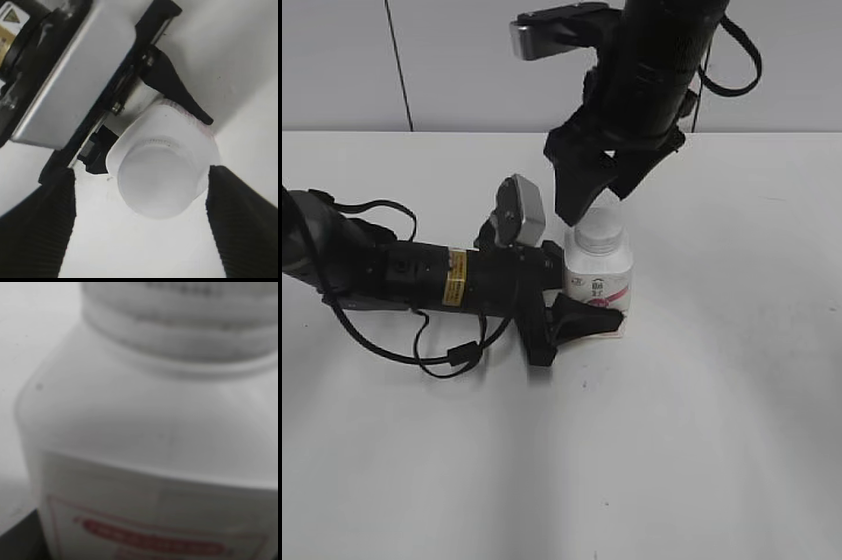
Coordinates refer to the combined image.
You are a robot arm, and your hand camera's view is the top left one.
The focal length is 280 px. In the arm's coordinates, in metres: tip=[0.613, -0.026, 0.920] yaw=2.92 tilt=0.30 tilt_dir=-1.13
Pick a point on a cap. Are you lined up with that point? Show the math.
Cap: pixel (159, 182)
Where the gripper would land: (147, 177)
Gap right in the image ≈ 0.006 m
Gap up in the image ≈ -0.003 m
Image right, in the arm's axes = (cos(yaw), sin(yaw)) = (cos(2.92), sin(2.92)) = (-0.976, 0.220)
Image up, in the arm's axes = (-sin(yaw), cos(yaw)) = (-0.220, -0.976)
Move = gap right × image right + gap up × image up = 0.006 × (-0.976, 0.220) + (-0.003) × (-0.220, -0.976) = (-0.005, 0.004) m
New position = tip + move = (0.613, -0.026) + (-0.005, 0.004) = (0.608, -0.022) m
Length of the move = √((-0.005)² + 0.004²) = 0.006 m
Lined up (within 0.02 m)? 0.006 < 0.02, so yes
